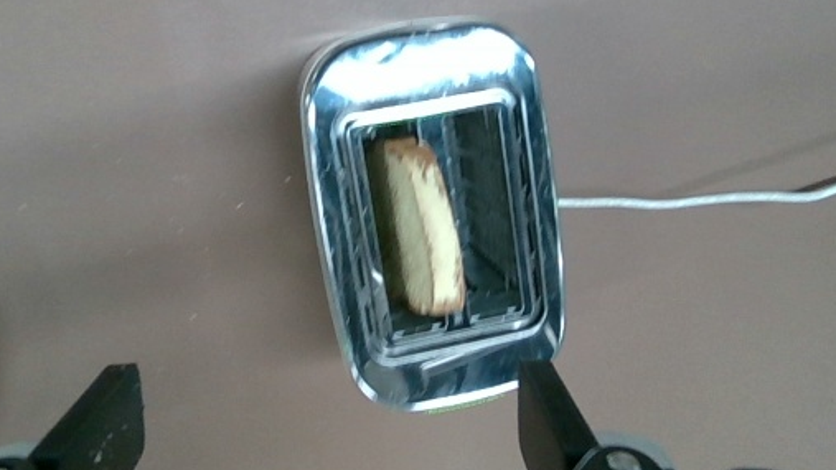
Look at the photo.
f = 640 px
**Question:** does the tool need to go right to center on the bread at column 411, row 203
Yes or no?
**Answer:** Yes.

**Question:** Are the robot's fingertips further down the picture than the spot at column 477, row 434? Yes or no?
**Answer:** No.

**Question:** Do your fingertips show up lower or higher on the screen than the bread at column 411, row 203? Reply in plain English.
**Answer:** The fingertips are lower in the camera image.

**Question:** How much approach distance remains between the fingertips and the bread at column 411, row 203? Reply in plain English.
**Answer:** Roughly 20.6 cm ahead of the tips.

